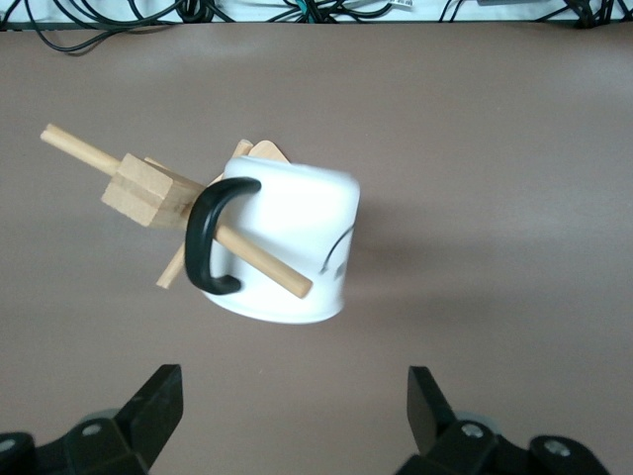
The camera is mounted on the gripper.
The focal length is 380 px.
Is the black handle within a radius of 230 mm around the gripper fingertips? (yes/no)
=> Yes.
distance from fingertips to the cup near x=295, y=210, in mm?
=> 101
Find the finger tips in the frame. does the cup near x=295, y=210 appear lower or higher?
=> Higher.
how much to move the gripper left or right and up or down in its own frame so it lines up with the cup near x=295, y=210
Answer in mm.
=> 4 to the left; 75 up
